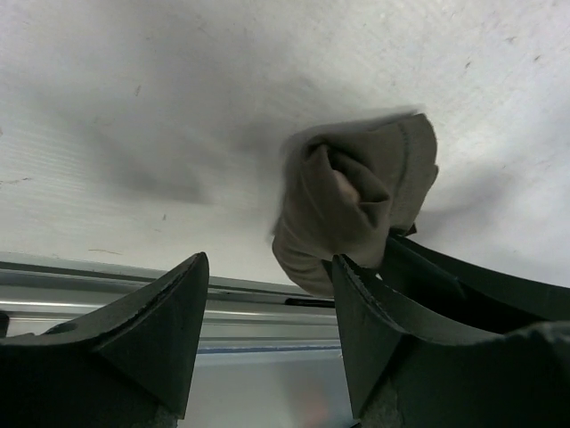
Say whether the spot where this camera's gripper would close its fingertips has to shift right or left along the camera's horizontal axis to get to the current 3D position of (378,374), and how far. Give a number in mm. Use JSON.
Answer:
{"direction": "right", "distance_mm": 26}

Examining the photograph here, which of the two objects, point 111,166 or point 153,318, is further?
point 111,166

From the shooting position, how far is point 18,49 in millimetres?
103

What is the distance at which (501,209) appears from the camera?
0.883 feet

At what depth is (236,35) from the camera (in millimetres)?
118

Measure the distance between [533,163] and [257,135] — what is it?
19.8 cm

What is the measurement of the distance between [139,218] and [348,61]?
11.6cm

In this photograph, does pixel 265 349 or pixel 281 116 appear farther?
pixel 265 349

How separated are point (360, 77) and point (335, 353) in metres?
0.346

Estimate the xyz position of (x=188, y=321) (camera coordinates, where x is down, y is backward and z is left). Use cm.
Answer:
(3.5, -11.7, 3.2)

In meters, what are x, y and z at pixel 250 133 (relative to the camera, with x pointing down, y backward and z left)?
(-0.036, -0.149, 0.014)

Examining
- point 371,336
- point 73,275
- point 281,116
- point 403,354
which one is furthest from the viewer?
point 73,275

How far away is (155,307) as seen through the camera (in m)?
0.089

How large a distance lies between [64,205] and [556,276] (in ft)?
1.808

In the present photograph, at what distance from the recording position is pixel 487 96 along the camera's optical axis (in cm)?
17.5

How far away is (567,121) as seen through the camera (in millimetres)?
210

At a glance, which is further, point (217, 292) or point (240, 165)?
point (217, 292)

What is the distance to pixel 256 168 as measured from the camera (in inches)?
6.48

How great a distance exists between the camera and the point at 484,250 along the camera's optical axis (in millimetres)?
318

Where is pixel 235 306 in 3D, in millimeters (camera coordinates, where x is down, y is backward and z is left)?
(67, -267, 36)

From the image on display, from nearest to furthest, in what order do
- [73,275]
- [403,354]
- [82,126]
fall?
[403,354] < [82,126] < [73,275]

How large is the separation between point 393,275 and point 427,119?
88 millimetres

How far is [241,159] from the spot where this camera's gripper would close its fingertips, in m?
0.047

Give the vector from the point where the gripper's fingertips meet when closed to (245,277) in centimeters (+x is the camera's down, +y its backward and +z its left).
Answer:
(2.2, -8.3, 2.0)

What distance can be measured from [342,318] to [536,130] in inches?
7.02

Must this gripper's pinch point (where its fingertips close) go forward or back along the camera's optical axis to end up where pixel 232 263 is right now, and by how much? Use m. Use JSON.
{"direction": "forward", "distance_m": 0.066}

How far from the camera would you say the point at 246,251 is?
211mm
